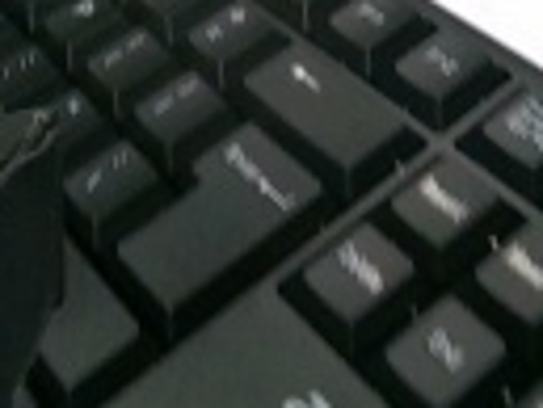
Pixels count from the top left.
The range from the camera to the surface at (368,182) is 0.159 meters.
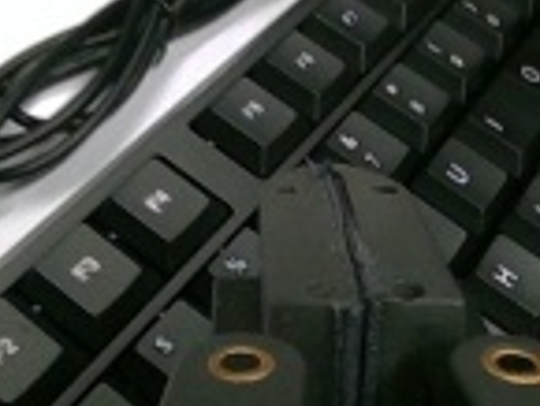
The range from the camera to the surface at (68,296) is 0.134 meters.
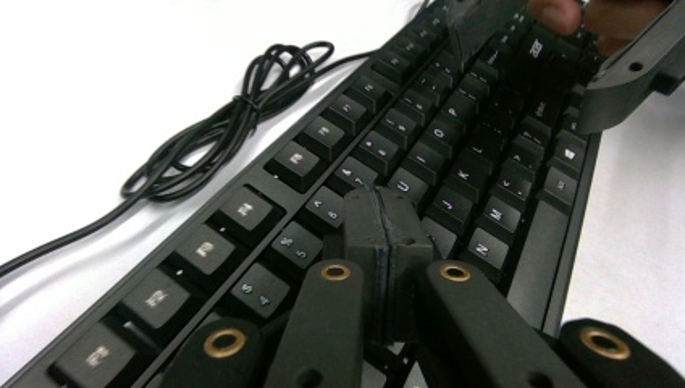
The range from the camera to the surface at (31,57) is 0.173 meters.
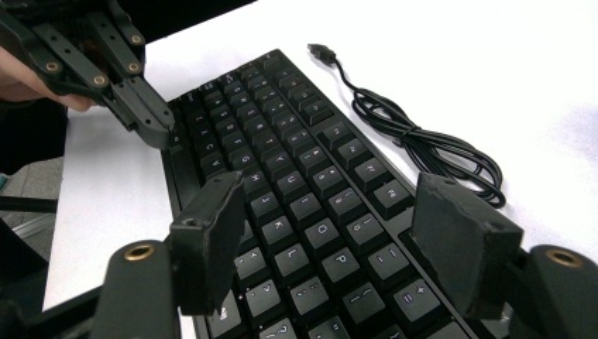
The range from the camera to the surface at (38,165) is 1.503 meters.
